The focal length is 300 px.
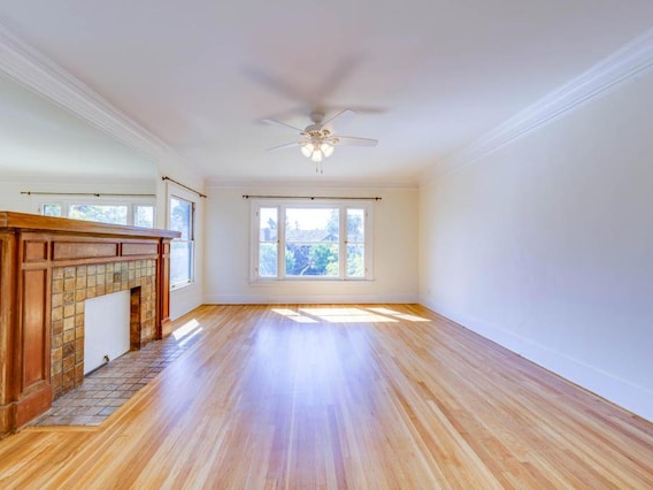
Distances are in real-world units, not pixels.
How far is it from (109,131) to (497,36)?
342cm

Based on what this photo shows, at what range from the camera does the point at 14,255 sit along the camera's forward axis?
1.81m

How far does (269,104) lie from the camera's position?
9.32 ft

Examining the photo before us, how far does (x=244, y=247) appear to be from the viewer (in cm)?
591

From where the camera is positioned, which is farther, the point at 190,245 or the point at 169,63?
the point at 190,245

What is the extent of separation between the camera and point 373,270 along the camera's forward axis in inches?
242

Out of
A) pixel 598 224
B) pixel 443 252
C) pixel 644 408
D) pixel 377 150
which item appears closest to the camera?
pixel 644 408

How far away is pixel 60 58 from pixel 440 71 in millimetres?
2825

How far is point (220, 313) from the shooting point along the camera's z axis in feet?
16.7

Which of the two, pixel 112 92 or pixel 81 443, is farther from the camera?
pixel 112 92

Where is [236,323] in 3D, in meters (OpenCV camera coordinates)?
(-1.35, 1.17, 4.46)

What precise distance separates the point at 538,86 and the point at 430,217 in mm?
3141

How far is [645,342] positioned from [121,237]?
14.3 ft

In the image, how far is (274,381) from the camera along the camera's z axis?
2591 mm

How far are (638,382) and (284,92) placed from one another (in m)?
3.43

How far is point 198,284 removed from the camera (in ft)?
18.3

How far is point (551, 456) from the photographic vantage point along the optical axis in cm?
173

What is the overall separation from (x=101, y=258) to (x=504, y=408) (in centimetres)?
348

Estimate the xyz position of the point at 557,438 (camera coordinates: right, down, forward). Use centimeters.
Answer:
(138, 117, 188)

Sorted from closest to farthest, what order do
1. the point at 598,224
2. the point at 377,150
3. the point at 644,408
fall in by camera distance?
1. the point at 644,408
2. the point at 598,224
3. the point at 377,150

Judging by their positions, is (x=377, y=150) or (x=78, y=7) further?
(x=377, y=150)

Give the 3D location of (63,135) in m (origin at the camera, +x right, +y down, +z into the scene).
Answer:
(-2.21, -0.92, 2.47)

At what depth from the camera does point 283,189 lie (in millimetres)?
5961
